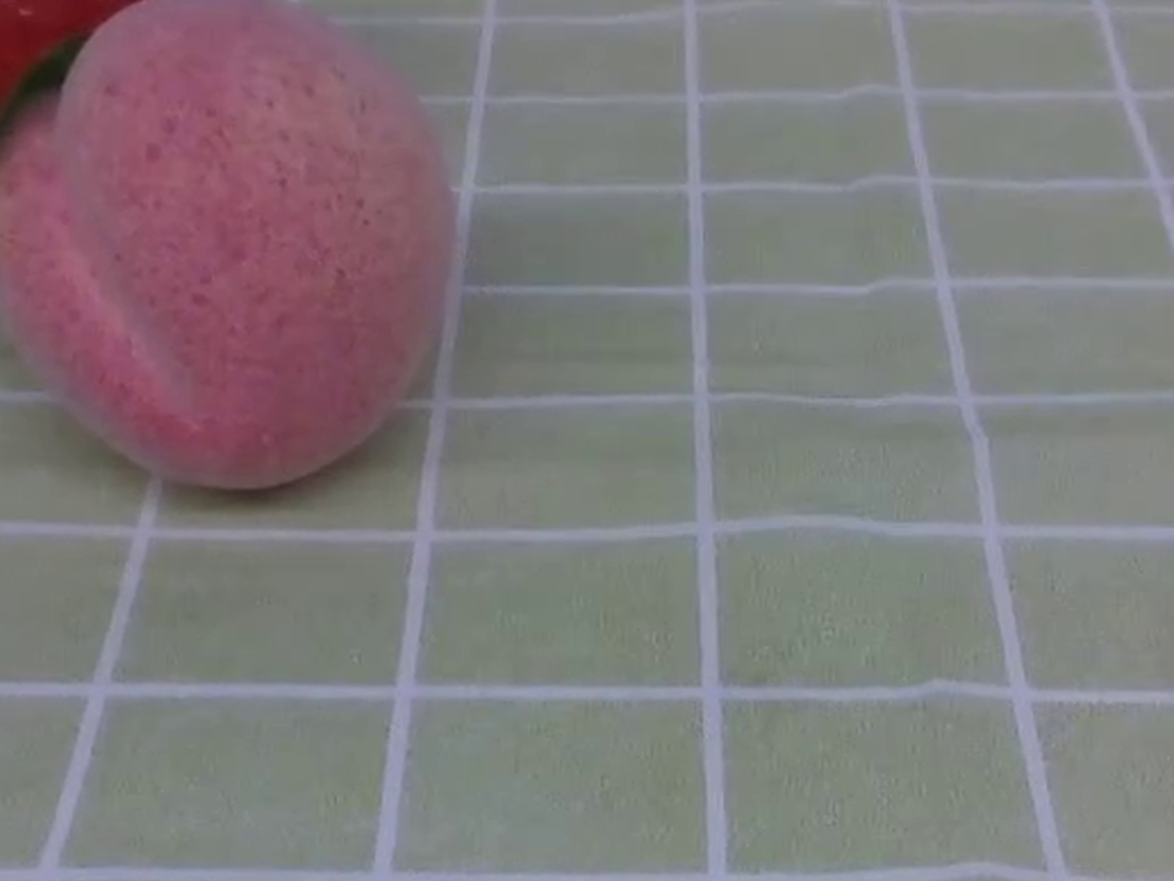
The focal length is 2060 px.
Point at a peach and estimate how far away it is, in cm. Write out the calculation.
Location: (212, 196)
Endpoints: (81, 418), (376, 57)
Size in the image = √((376 - 81)² + (418 - 57)²) = 466 px
Physical size ≈ 7.6 cm
Depth = focal length · physical size / size in the image = 2060 · 7.6 / 466 = 33.6 cm
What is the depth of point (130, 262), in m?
0.321
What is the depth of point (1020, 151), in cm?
44.3
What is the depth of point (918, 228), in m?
0.419
